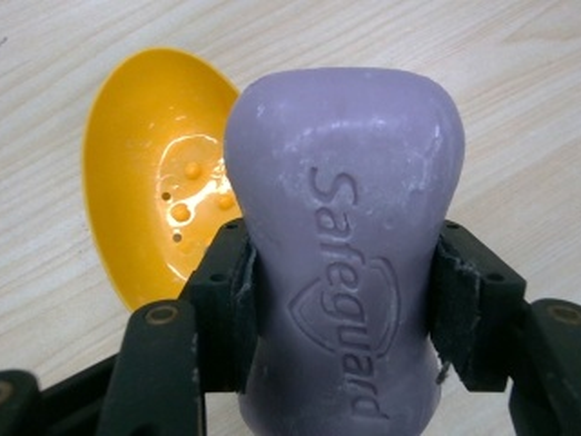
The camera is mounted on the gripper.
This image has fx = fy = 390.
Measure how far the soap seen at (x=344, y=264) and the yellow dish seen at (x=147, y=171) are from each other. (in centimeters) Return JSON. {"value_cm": 14}
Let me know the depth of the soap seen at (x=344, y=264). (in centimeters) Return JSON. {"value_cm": 7}
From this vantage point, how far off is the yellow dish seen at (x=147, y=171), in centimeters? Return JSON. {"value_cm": 18}
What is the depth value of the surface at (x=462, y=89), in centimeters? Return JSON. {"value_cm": 22}
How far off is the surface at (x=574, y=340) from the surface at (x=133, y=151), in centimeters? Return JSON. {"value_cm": 17}
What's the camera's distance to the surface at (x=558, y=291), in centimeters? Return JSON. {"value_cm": 21}
